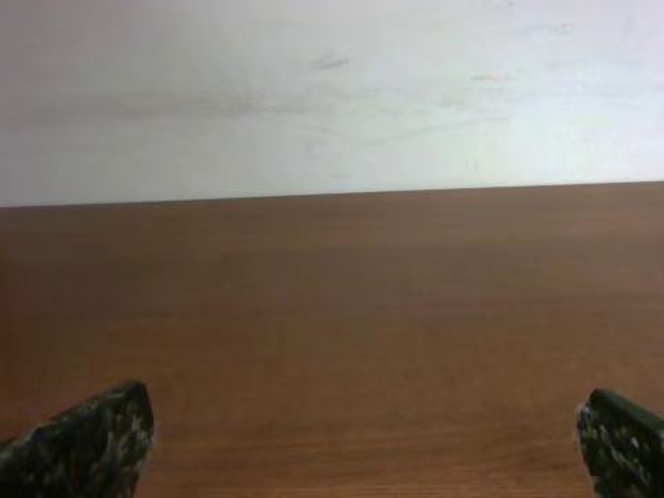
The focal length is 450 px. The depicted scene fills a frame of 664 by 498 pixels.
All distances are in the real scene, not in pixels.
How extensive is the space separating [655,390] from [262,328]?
301 millimetres

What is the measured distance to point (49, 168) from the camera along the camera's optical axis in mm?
652

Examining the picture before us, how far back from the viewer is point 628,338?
333mm

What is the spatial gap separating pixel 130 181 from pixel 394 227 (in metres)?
0.381

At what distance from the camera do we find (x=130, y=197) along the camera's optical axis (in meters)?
0.664

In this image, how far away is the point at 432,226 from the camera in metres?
0.523

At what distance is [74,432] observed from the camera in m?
0.074

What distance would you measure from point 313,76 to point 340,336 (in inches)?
13.52

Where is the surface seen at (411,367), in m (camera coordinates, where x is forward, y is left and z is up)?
(0.332, -0.060, -0.089)

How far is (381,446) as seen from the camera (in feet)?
0.913

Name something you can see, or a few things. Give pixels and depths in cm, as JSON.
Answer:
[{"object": "pale wall", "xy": [375, 83], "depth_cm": 55.7}]

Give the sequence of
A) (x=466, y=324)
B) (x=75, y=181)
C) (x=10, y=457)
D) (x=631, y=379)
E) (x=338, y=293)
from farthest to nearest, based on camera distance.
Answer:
1. (x=75, y=181)
2. (x=338, y=293)
3. (x=466, y=324)
4. (x=631, y=379)
5. (x=10, y=457)

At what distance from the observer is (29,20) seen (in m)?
0.558

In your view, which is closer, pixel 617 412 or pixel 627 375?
pixel 617 412

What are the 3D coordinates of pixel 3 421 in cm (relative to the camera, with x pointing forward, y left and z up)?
(33.0, 22.5, -11.9)

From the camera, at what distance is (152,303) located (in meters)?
0.438

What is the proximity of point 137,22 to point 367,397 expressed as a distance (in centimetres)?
50.5

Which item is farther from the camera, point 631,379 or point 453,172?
point 453,172
